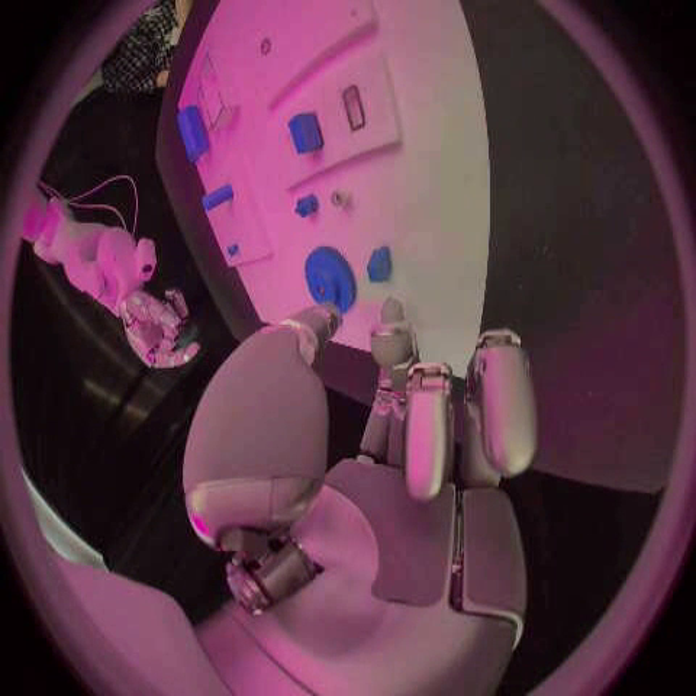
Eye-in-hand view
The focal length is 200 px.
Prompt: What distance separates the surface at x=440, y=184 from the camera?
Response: 9.7cm.

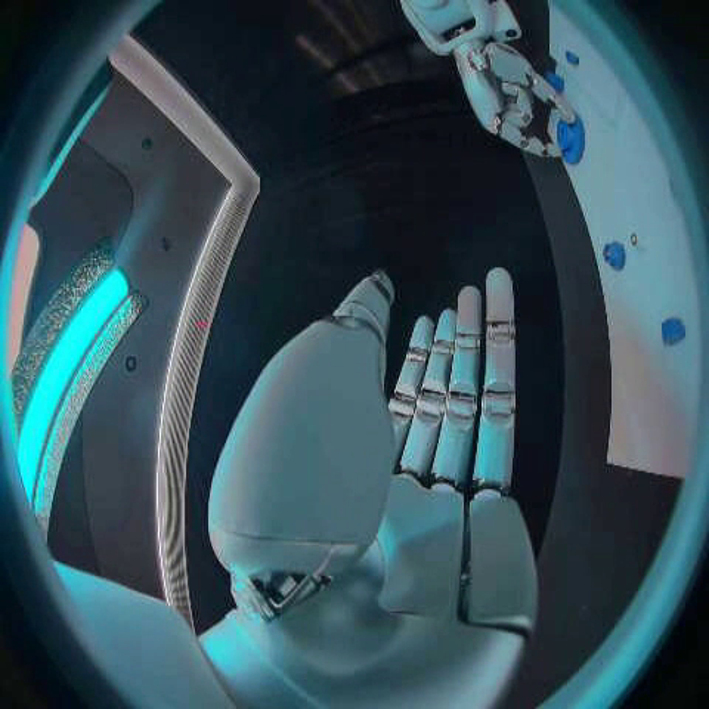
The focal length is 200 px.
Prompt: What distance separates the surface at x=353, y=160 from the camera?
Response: 101.7cm.

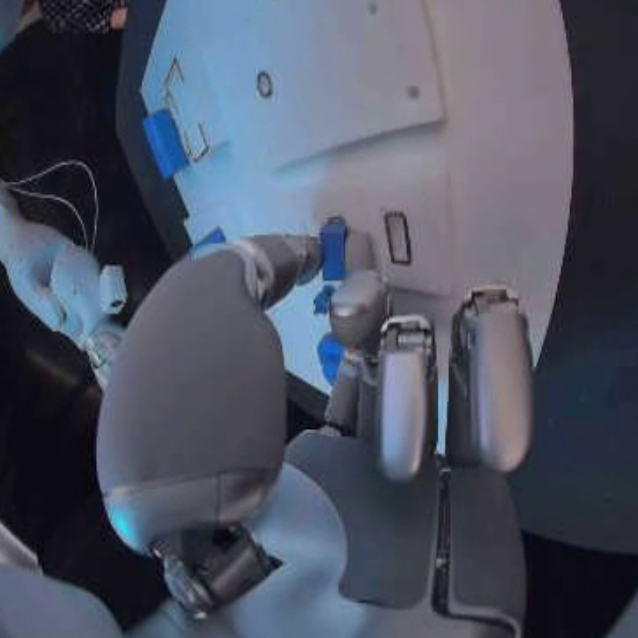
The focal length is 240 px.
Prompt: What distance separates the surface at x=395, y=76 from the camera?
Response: 6.9cm.

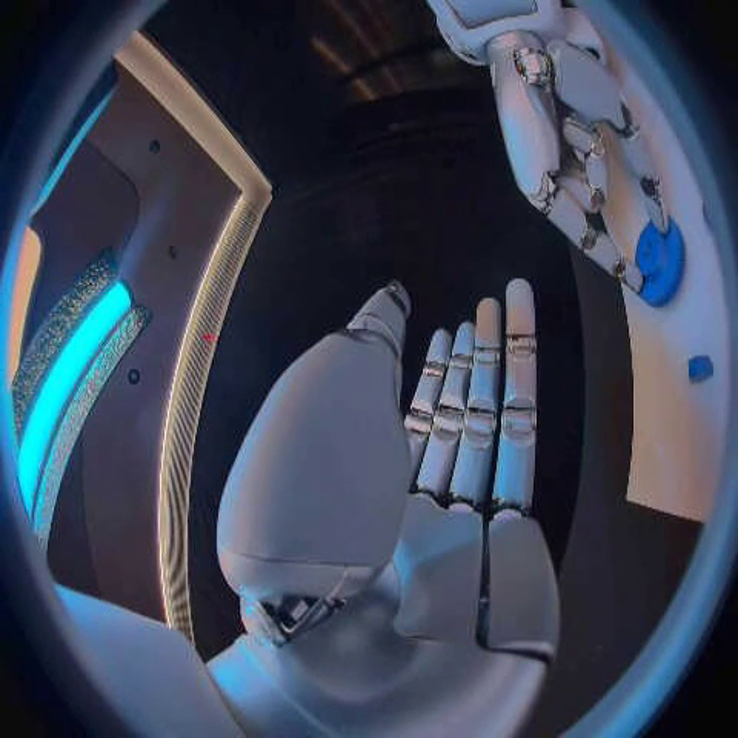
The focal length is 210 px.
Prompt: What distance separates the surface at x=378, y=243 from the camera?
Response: 83.3cm.

